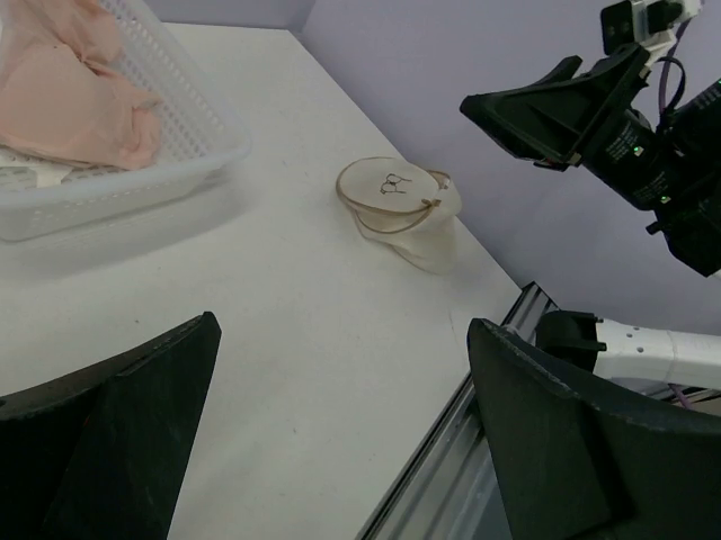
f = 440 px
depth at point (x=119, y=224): 44.5 cm
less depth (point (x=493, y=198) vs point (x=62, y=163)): Point (x=62, y=163)
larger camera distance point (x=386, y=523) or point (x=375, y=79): Point (x=375, y=79)
